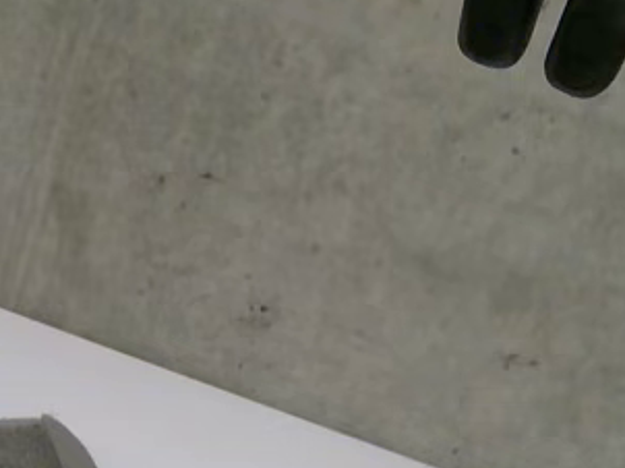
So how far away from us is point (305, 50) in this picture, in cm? Point (305, 50) lies at roughly 64.2 cm from the camera.
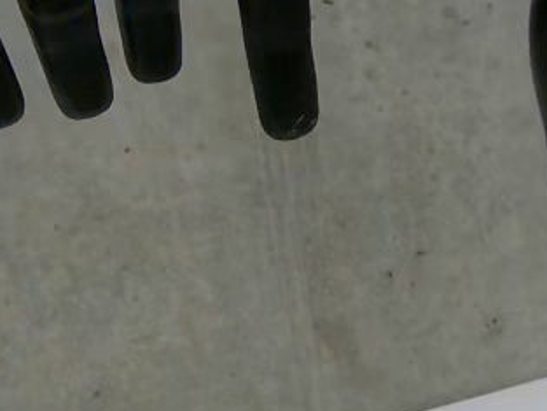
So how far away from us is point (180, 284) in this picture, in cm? Point (180, 284) lies at roughly 65.0 cm from the camera.
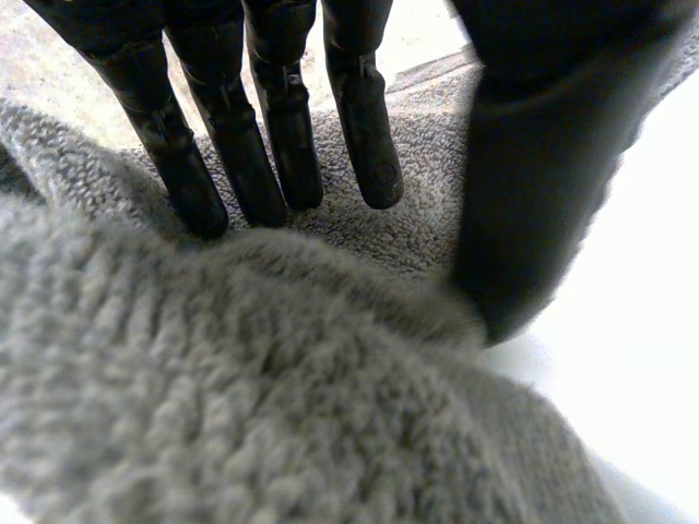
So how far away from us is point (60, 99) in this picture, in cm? Point (60, 99) lies at roughly 52.7 cm from the camera.
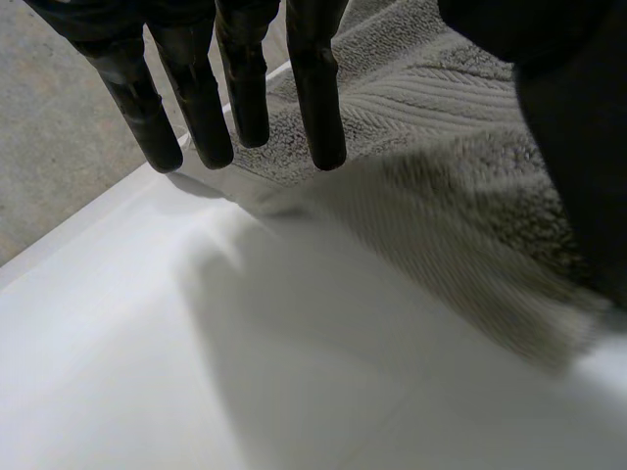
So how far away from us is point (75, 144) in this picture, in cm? Point (75, 144) lies at roughly 49.9 cm from the camera.
